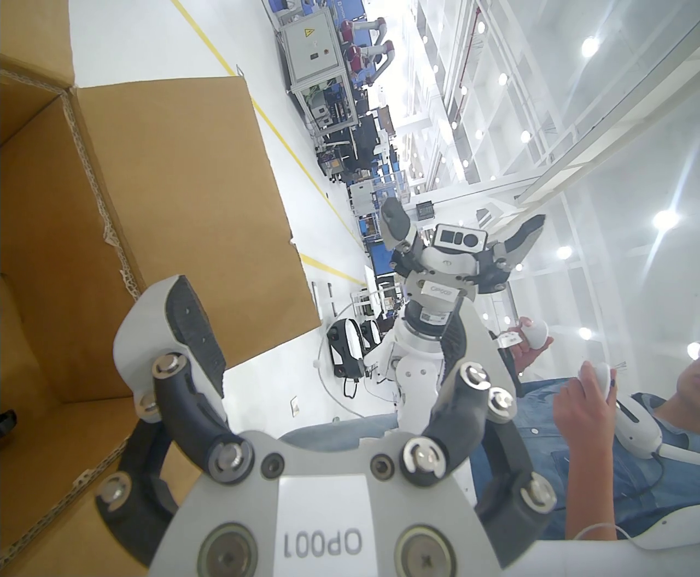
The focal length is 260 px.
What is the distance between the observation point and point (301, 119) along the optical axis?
4.175m

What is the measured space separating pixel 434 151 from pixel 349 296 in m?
6.548

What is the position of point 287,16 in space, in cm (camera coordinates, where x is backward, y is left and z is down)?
(-399.2, 73.4, -437.3)

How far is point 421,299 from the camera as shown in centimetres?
29.0

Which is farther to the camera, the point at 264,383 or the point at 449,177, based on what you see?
the point at 449,177

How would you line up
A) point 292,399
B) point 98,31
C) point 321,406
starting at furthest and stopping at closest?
point 321,406 → point 292,399 → point 98,31

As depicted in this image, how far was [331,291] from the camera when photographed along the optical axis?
3.609 meters

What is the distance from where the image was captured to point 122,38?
1.075 m

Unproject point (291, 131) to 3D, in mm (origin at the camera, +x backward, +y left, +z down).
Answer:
(-3472, 554, -2041)

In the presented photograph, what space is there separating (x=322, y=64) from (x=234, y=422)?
443.4 centimetres

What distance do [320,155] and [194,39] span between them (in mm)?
3248

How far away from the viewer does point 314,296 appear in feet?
9.631

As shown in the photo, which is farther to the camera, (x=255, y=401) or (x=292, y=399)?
(x=292, y=399)

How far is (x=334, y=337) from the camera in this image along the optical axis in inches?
120.20

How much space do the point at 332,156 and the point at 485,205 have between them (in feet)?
18.077

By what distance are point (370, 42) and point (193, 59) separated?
3.609 metres

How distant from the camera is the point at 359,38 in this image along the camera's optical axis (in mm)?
3915

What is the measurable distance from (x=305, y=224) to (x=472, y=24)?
6810 millimetres

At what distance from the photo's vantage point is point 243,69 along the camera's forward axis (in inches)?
92.95

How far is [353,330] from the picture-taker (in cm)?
319.3

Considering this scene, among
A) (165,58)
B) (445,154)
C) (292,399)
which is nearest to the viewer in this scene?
(165,58)

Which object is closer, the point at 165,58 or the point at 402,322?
the point at 402,322

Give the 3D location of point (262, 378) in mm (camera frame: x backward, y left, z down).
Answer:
(-1689, 453, 615)
